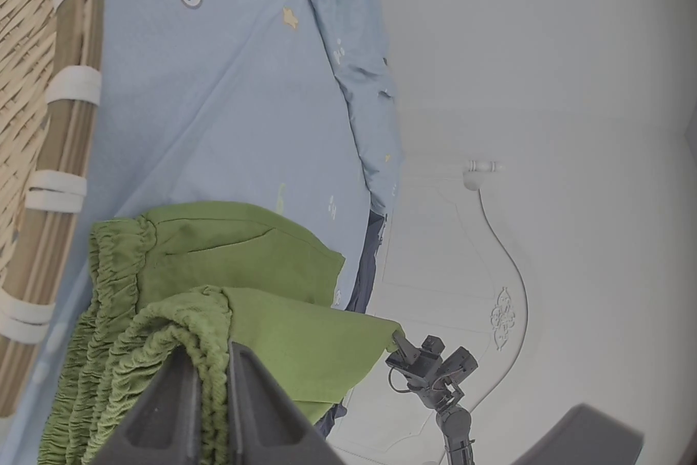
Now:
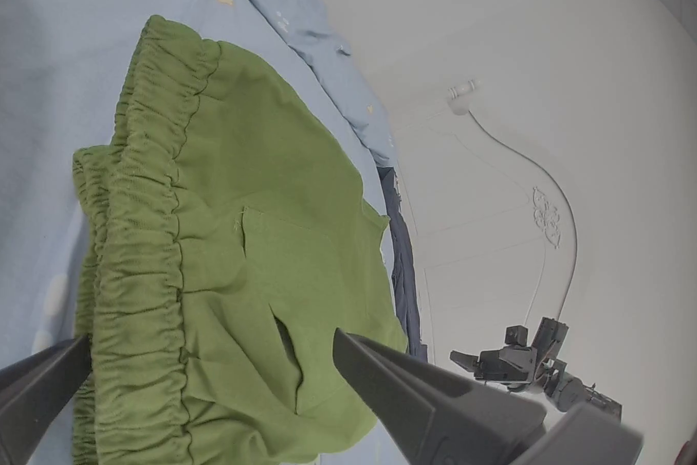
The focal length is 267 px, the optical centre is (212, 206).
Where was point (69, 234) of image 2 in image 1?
[73, 285]
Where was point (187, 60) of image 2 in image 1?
moved
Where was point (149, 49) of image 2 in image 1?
moved
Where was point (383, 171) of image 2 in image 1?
[374, 216]
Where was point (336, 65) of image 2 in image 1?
[374, 106]
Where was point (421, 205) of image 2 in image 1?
[398, 256]
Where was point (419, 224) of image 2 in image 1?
[388, 271]
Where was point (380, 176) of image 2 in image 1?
[370, 220]
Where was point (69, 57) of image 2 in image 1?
[106, 98]
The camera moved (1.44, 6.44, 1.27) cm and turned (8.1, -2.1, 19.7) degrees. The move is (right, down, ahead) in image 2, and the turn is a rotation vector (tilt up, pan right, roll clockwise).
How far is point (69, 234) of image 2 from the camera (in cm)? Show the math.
In image 1: (73, 285)
Lens distortion: too large to triangulate
Depth ≈ 10.2 cm
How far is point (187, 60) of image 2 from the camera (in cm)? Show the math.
In image 1: it moved, so can't triangulate
Depth ≈ 9.7 cm
